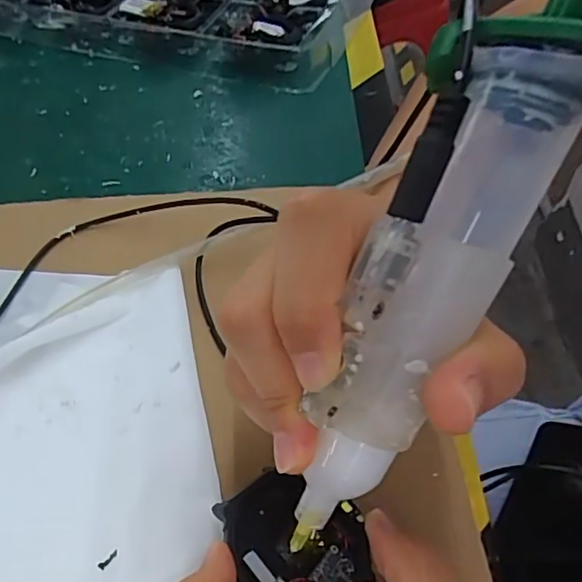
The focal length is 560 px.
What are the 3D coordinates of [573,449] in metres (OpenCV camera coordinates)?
(0.172, 0.105, 0.384)

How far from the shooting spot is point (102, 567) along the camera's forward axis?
0.601 ft

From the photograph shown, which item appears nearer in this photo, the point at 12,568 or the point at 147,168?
the point at 12,568

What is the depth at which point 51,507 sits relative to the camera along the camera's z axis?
0.197m

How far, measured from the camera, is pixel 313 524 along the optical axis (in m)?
0.165

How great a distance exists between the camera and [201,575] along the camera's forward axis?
0.149 meters

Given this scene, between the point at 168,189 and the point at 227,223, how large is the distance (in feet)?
0.235

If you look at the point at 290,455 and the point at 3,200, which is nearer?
the point at 290,455

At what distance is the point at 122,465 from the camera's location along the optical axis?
0.212 meters

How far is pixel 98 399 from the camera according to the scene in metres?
0.230

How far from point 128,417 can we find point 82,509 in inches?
1.74

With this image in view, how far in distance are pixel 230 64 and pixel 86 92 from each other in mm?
99

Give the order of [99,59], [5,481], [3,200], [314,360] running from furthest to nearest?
[99,59], [3,200], [5,481], [314,360]

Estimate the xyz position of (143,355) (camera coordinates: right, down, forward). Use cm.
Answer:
(-6.8, 3.0, 24.6)

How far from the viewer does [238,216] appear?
28.3 centimetres

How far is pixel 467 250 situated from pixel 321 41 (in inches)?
12.33

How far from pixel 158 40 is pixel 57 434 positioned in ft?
0.978

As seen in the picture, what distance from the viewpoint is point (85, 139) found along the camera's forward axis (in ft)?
1.178

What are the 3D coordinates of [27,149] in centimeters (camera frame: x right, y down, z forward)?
(-16.8, -8.8, 34.7)

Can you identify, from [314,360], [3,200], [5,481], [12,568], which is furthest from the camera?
[3,200]

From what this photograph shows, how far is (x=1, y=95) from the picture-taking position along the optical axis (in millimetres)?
384

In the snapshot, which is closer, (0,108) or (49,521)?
(49,521)

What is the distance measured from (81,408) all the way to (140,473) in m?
0.041
